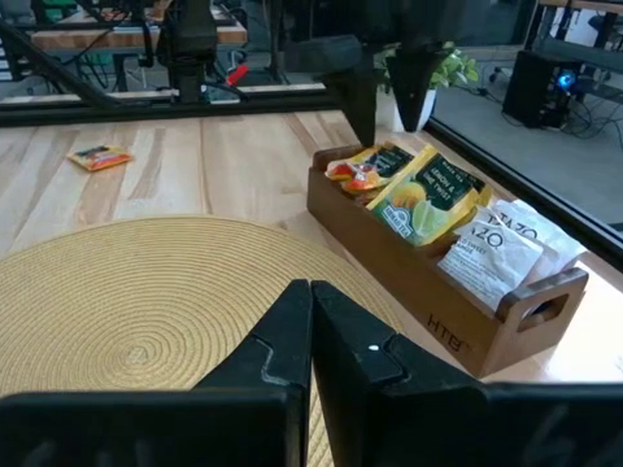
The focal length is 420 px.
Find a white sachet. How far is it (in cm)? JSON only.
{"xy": [491, 258], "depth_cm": 27.6}
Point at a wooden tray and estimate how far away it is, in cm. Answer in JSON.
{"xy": [491, 339], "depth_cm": 25.8}
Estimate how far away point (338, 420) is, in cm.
7.8
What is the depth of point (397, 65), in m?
0.39
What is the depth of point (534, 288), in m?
0.25
